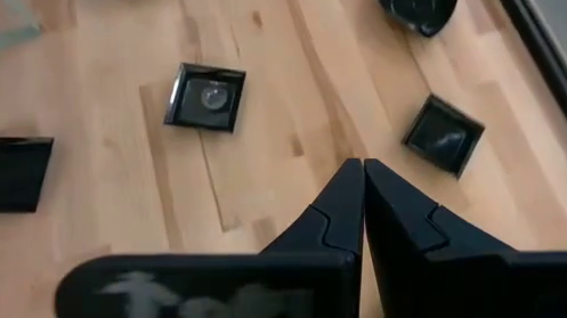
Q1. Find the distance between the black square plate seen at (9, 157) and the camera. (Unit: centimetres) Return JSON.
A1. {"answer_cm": 30.6}

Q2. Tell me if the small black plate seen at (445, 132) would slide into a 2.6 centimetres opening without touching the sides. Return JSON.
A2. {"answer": false}

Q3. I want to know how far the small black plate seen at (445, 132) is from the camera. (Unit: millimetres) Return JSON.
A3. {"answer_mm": 357}

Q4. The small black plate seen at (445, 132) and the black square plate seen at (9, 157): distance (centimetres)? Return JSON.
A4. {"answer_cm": 38.2}

